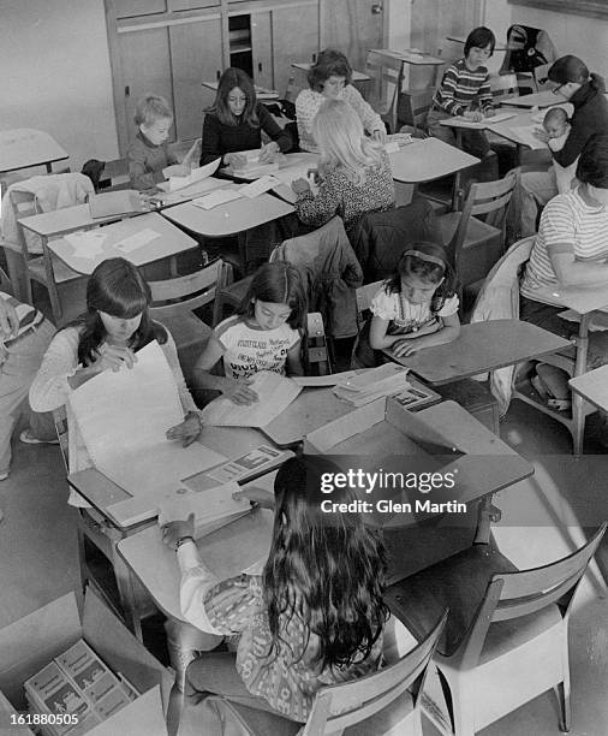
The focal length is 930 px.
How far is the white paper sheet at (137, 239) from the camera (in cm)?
368.9
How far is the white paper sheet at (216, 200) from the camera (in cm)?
406.2
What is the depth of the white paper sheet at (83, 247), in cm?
365.6
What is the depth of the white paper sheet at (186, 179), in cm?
421.5
